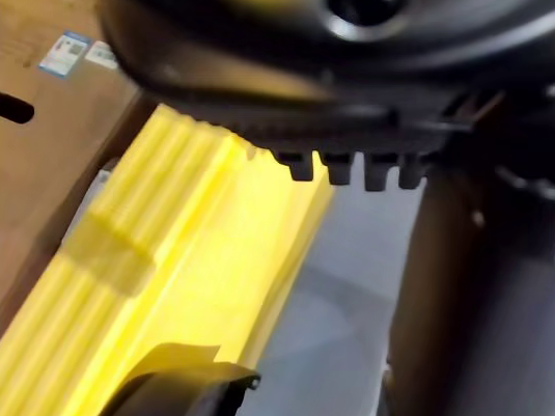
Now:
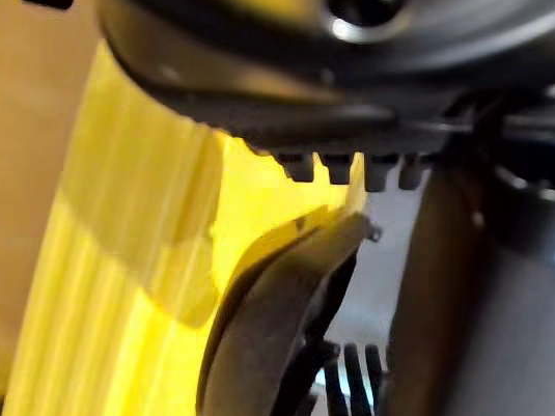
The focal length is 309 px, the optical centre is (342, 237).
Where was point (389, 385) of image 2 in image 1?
on the gripper
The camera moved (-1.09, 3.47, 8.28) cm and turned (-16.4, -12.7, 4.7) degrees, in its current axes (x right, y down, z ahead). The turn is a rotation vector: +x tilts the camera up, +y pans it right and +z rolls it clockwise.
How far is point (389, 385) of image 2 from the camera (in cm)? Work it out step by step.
Match in image 1: it moves with the camera, so can't triangulate
Depth ≈ 7.1 cm
